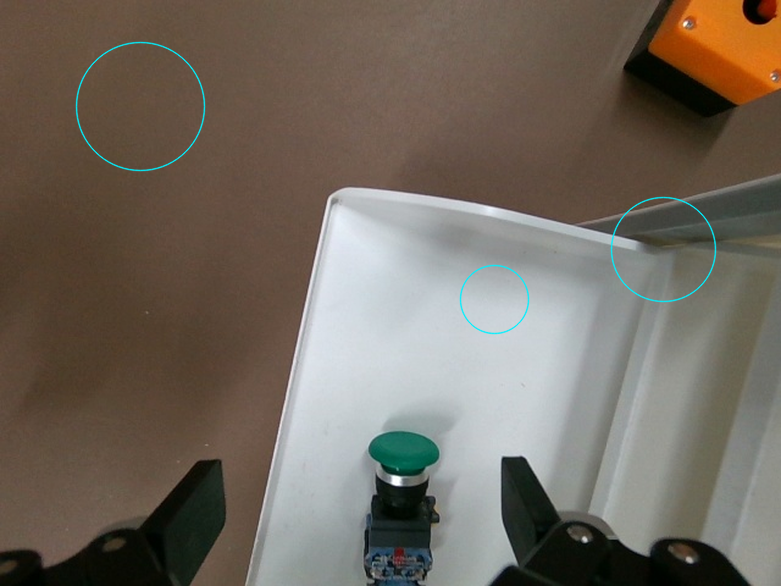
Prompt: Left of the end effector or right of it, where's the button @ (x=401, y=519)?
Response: right

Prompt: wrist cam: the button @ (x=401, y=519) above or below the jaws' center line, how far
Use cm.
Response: down: 6.8cm

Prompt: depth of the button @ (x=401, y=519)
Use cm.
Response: 24.8cm

